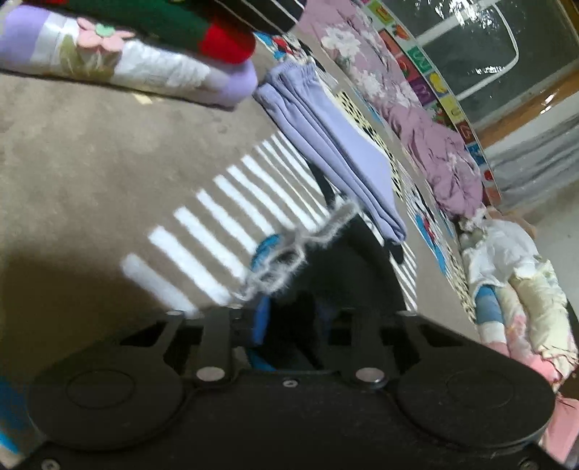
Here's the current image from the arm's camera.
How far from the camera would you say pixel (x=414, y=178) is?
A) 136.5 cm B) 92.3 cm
B)
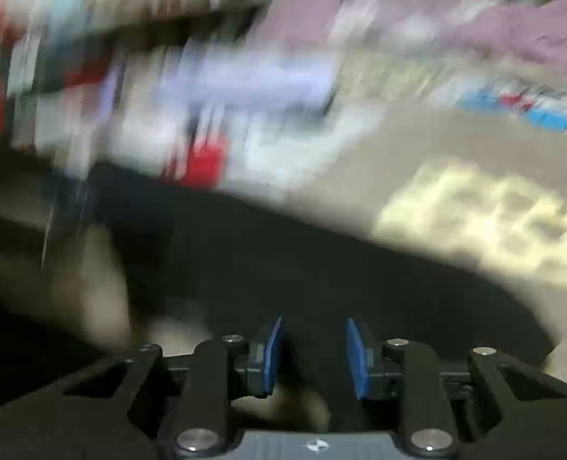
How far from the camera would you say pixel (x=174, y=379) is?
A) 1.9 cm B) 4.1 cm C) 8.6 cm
C)
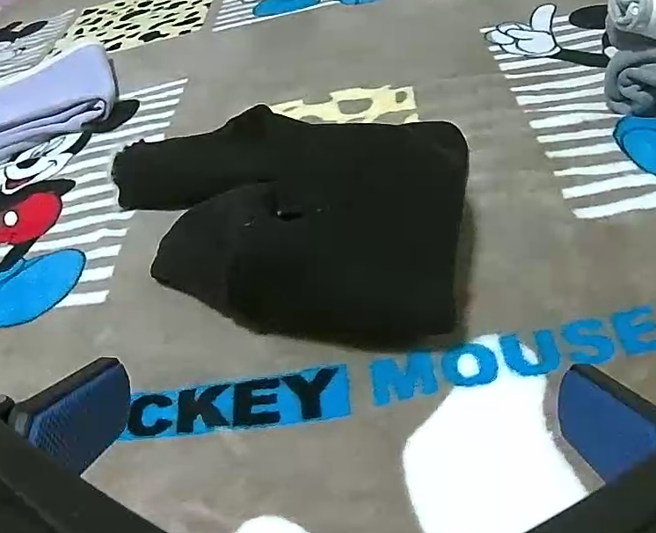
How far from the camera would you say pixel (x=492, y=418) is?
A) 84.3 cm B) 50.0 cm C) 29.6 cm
C)
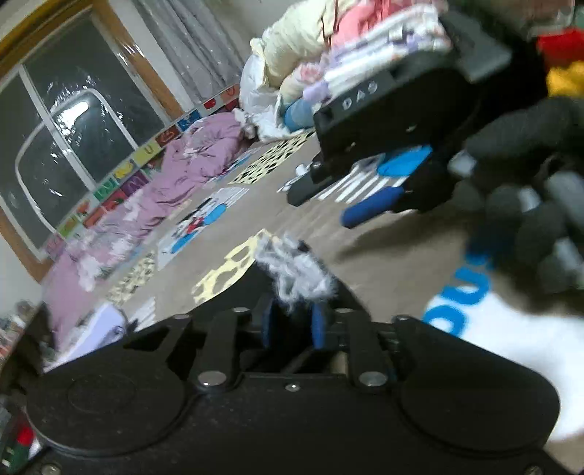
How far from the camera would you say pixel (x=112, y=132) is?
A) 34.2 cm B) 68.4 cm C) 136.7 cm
C)
